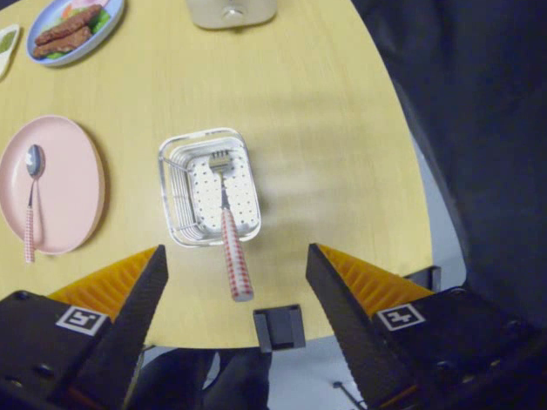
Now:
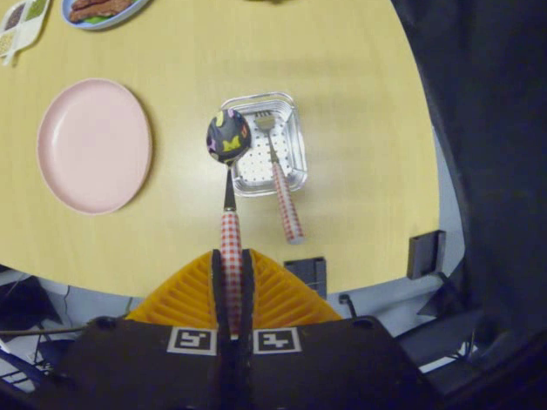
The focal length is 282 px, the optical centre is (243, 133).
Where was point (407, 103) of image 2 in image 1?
[385, 132]
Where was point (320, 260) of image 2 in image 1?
[295, 308]
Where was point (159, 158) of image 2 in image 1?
[114, 199]
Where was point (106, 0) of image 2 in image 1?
[67, 35]
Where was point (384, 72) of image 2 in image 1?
[358, 100]
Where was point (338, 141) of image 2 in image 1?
[307, 181]
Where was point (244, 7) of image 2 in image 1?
[204, 38]
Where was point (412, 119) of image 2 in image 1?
[392, 151]
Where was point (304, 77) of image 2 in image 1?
[266, 111]
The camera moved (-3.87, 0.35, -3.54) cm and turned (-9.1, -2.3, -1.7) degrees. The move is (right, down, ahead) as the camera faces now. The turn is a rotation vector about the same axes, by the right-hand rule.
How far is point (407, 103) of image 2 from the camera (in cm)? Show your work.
Same point in image 1: (385, 132)
Lens distortion: too large to triangulate
Depth by eye ≈ 34.4 cm
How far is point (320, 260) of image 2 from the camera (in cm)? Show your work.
Same point in image 1: (295, 308)
Lens distortion: too large to triangulate
Depth by eye ≈ 31.3 cm
